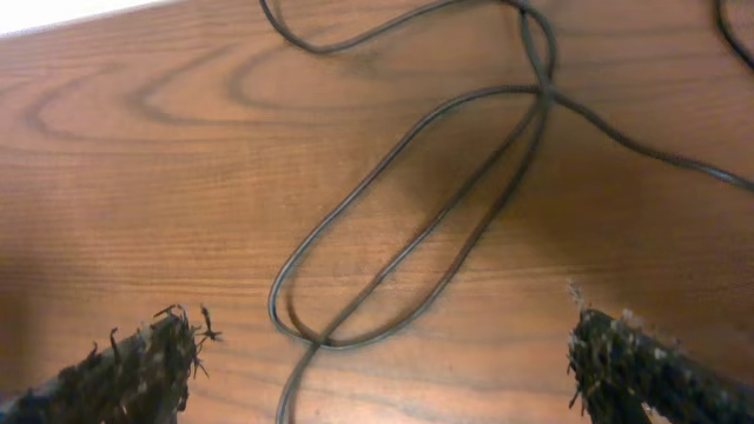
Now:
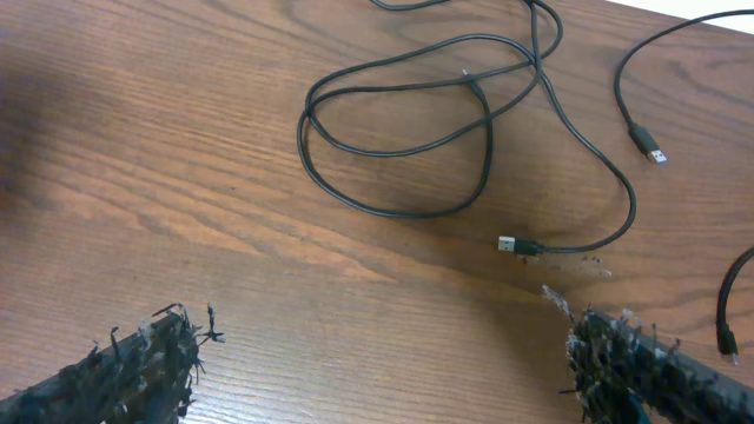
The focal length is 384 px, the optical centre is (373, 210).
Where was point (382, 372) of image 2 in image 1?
out of view
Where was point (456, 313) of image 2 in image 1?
out of view
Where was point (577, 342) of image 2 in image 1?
on the gripper
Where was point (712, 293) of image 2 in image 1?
out of view
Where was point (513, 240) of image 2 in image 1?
hidden
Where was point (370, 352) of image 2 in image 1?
out of view
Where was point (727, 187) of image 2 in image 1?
out of view
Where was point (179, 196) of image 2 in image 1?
hidden
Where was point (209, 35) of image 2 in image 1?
[162, 158]
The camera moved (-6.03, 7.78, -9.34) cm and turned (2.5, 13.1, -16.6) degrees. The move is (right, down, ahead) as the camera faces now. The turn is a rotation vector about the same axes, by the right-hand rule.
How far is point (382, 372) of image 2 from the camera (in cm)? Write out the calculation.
In image 1: out of view, so can't triangulate
Estimated depth: about 28.1 cm
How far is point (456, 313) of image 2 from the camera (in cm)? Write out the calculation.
In image 1: out of view, so can't triangulate
Estimated depth: about 29.9 cm
